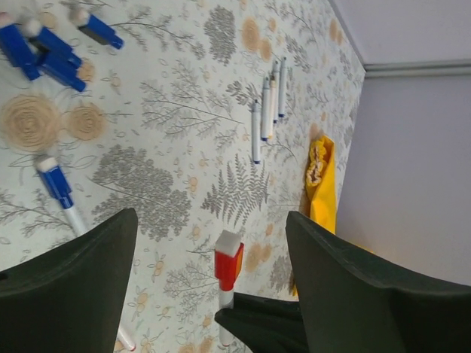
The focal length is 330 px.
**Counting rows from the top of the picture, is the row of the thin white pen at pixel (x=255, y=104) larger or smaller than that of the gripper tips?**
smaller

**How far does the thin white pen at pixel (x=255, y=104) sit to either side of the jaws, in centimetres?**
right by 5.1

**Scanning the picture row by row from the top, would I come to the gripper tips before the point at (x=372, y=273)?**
yes

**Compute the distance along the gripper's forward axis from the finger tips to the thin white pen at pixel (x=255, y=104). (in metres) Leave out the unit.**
0.267

